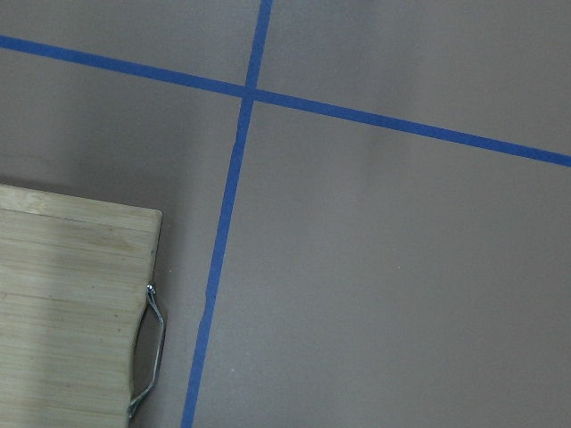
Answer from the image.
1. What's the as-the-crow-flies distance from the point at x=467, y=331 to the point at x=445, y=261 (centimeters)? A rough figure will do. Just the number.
7
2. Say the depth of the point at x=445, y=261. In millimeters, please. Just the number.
388
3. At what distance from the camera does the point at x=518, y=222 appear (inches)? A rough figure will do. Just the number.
16
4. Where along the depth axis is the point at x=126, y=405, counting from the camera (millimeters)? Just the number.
346
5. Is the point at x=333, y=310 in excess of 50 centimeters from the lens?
no
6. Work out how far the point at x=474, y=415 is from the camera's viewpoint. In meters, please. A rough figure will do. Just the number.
0.39
